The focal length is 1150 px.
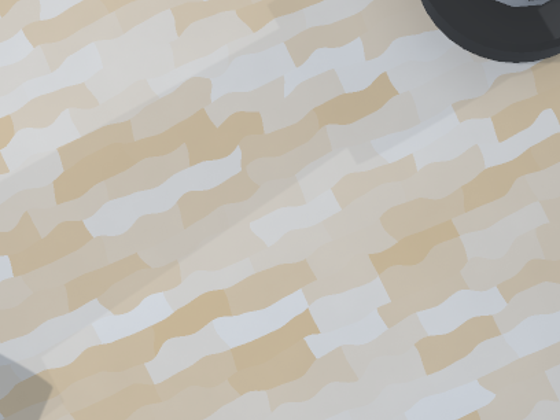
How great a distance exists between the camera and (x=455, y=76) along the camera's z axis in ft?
2.369

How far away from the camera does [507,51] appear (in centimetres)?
69.0

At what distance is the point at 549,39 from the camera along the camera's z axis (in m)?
0.685

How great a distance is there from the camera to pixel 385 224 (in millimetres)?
716

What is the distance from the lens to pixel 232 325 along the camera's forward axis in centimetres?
71.7

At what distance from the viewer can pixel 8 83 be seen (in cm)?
74.4
